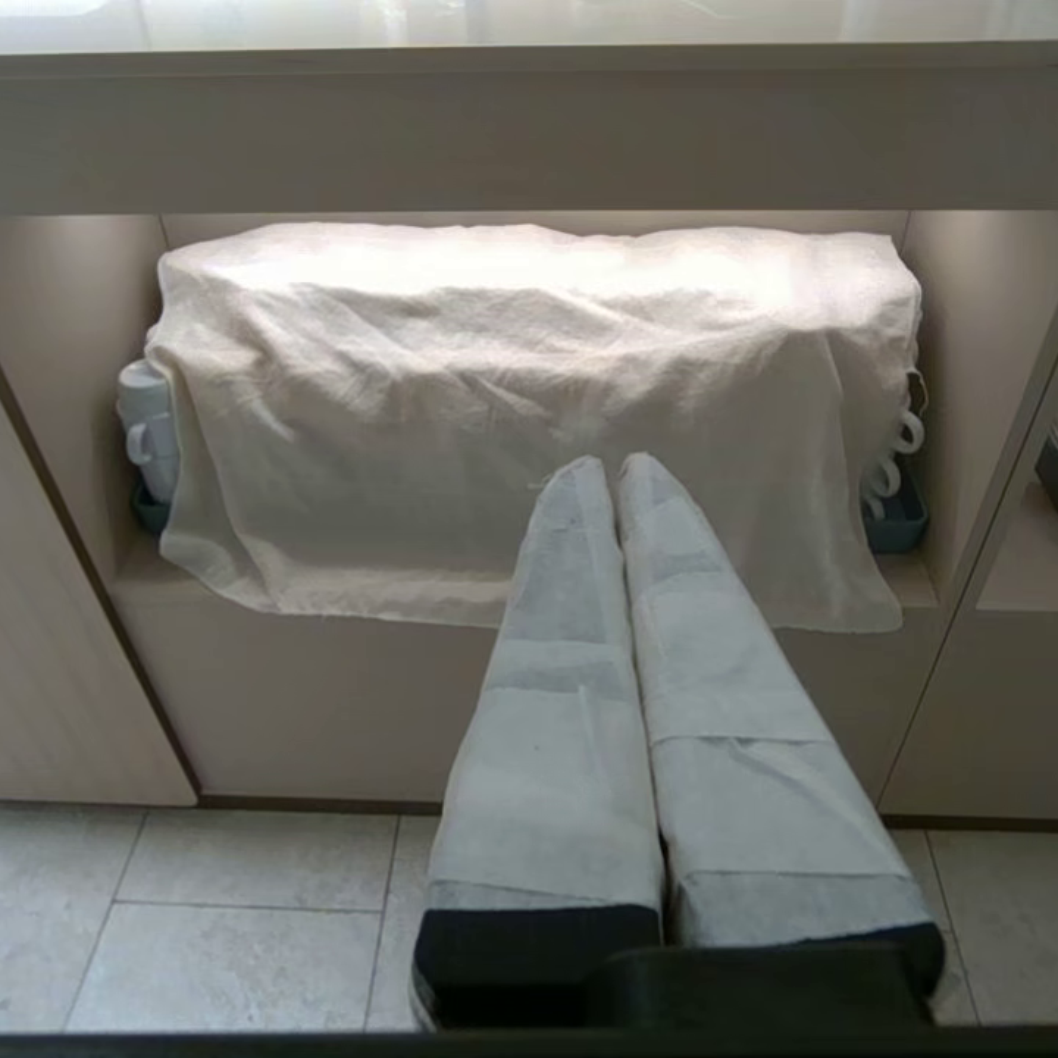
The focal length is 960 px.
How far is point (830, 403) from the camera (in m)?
0.860
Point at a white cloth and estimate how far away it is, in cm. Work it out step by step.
Position in the image: (401, 365)
Opposite edges: (177, 420), (894, 431)
Apparent size = √((894 − 177)² + (431 − 420)²) = 717 px
Actual size ≈ 67.6 cm
Distance from the camera = focal length × actual size ÷ apparent size = 960 × 67.6 ÷ 717 = 90.5 cm
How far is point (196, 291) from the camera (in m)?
0.962
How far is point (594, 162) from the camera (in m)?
0.621
